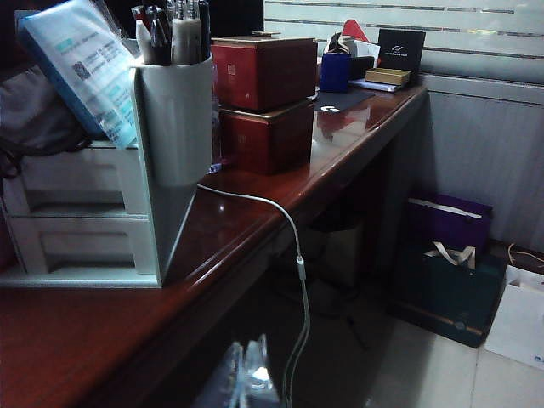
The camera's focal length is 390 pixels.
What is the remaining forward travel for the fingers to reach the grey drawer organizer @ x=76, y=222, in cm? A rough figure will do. 20 cm
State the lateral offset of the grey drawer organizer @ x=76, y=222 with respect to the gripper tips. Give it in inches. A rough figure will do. left 6 in
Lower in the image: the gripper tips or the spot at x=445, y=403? the spot at x=445, y=403
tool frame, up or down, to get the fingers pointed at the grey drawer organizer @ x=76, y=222 down
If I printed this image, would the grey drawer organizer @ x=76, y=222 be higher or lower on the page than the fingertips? higher
